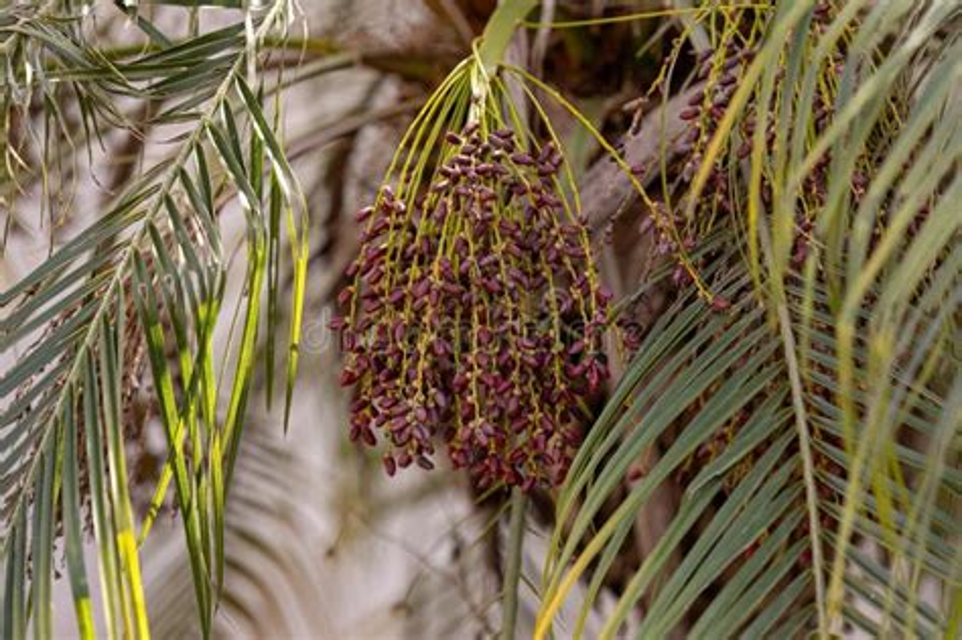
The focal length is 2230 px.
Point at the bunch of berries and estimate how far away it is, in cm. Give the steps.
Pixel: (475, 317)
Edges: (479, 484), (488, 135)
Apparent span = √((488 − 479)² + (484 − 135)²) = 349 px
Physical span ≈ 30.0 cm
Depth = focal length × physical span / apparent span = 2230 × 30.0 / 349 = 191.7 cm
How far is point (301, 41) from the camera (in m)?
2.480
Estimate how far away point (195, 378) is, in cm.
178.2
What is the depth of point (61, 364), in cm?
183.6
